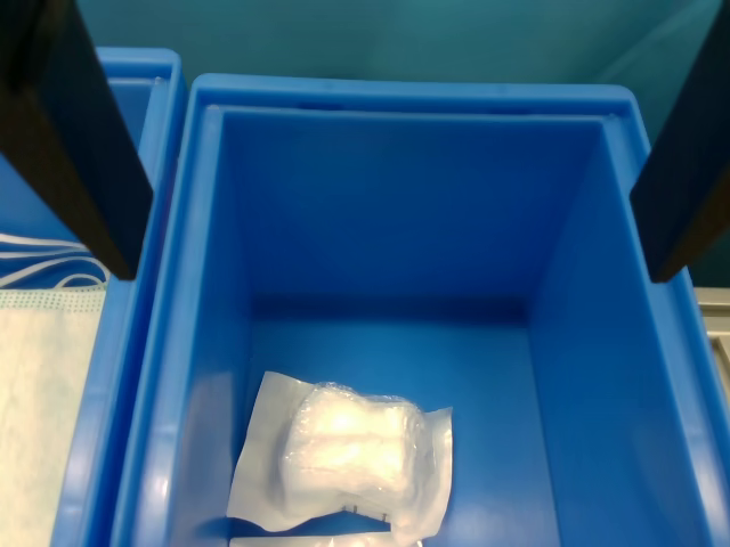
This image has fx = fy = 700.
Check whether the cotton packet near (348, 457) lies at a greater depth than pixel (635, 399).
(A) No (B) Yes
B
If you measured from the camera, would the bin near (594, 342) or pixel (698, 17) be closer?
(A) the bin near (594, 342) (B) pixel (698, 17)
A
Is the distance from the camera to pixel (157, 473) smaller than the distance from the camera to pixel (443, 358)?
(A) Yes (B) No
A
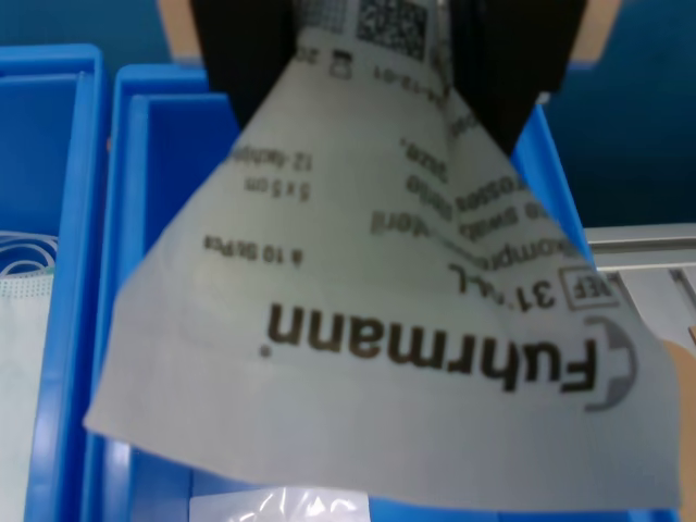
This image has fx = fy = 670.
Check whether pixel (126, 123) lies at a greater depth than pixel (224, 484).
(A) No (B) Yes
A
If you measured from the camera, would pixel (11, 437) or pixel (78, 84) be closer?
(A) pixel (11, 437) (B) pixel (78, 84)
B
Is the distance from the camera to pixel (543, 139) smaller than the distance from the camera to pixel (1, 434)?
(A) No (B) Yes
B
